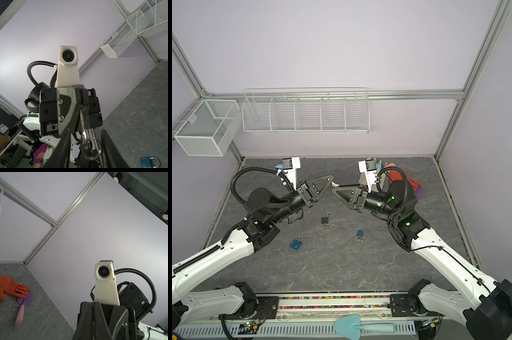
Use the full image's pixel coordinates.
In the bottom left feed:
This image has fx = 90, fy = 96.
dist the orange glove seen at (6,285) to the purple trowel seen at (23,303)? Around 12.1 cm.
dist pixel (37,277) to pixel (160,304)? Around 90.9 cm.
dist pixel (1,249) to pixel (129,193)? Around 94.1 cm.
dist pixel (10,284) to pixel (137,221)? Around 86.9 cm.
